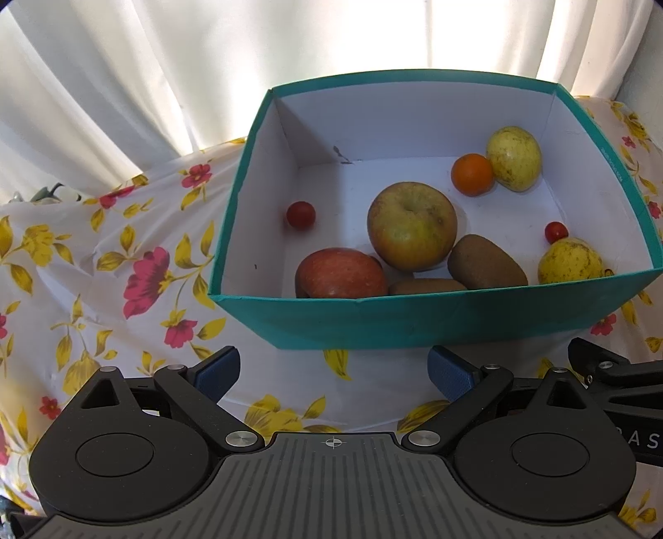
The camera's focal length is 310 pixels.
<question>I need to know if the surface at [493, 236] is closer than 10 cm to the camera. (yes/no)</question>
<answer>no</answer>
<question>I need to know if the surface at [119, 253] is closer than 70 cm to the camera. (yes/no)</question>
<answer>yes</answer>
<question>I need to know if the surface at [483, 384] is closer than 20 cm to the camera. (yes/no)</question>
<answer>yes</answer>
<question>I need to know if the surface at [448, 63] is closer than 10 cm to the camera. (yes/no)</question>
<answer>no</answer>
